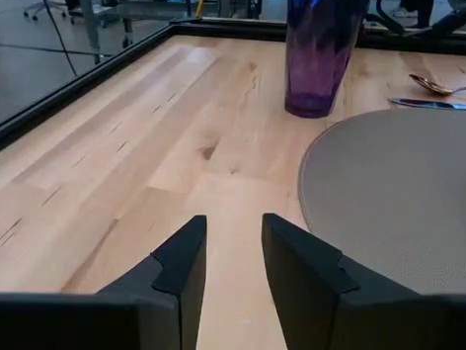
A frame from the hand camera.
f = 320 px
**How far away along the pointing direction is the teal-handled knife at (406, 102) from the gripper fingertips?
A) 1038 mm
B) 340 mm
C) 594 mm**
B

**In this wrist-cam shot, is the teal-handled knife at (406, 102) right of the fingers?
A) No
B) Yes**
B

